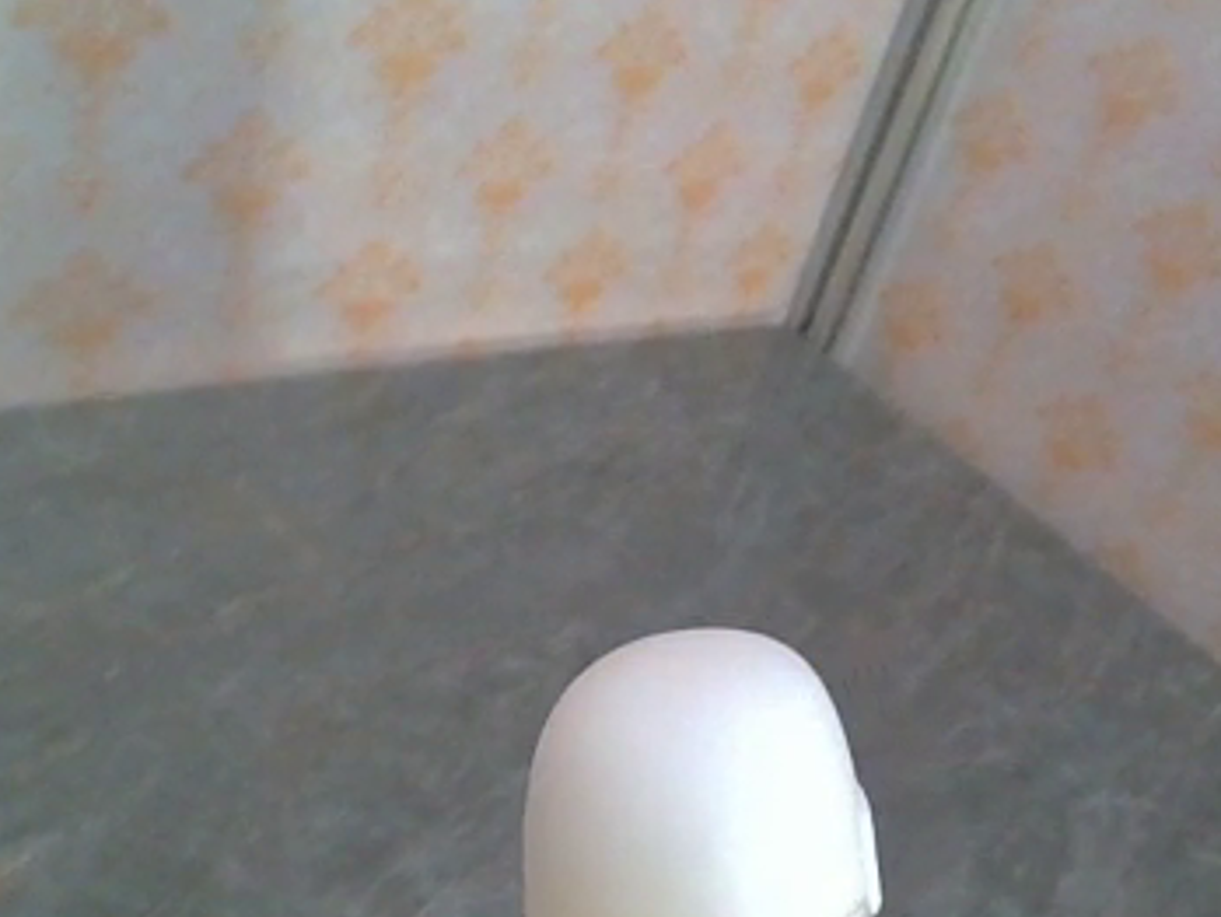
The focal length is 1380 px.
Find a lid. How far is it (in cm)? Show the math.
Location: (697, 824)
Edge pixels: (530, 794), (862, 794)
Size in the image = 862 - 530 = 332 px
True size ≈ 2.0 cm
Distance from the camera = focal length × true size / size in the image = 1380 × 2.0 / 332 = 8.3 cm
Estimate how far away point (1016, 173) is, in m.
0.819
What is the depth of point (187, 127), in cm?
57.9
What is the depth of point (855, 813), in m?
0.085
